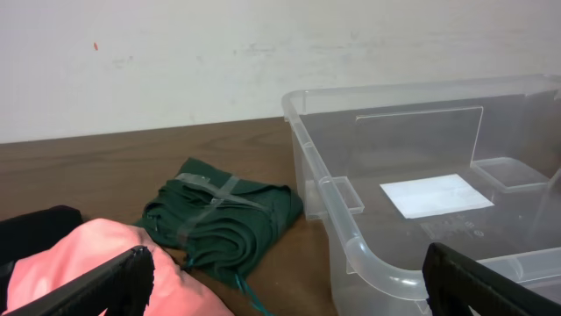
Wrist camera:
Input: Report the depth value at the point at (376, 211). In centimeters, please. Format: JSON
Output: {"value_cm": 34.9}
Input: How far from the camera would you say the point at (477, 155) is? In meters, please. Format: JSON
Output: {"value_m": 0.428}
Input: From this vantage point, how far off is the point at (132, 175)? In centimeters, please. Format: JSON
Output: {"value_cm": 43.9}
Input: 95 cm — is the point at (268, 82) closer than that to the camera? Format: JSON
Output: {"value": true}
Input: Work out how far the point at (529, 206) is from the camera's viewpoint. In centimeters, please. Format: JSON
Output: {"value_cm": 35.1}
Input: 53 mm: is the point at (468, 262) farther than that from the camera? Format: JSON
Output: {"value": true}
